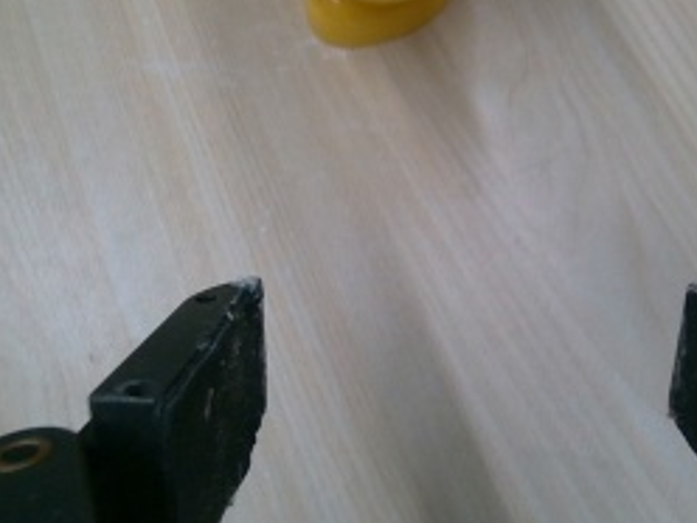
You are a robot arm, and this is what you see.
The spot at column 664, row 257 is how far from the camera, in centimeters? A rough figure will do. Looks like 18cm.
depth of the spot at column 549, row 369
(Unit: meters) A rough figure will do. Somewhere near 0.17m.
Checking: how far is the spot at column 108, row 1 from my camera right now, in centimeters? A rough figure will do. The camera is 22cm from the spot at column 108, row 1.
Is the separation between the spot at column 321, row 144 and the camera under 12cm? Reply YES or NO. NO
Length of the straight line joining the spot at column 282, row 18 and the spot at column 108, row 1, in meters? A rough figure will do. Close to 0.06m.
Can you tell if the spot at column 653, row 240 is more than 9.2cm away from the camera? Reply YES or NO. YES
